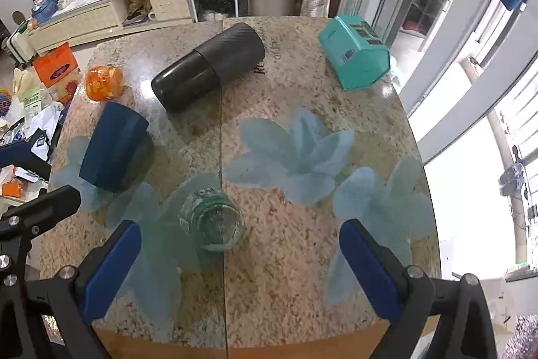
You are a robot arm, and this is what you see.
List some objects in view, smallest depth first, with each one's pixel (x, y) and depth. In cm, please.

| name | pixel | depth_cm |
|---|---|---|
| clear glass jar | [215, 223] | 29.5 |
| teal plastic box | [358, 58] | 30.5 |
| black cylindrical bottle | [231, 53] | 33.2 |
| orange translucent jar | [102, 83] | 34.6 |
| orange packaging bag | [50, 68] | 64.2 |

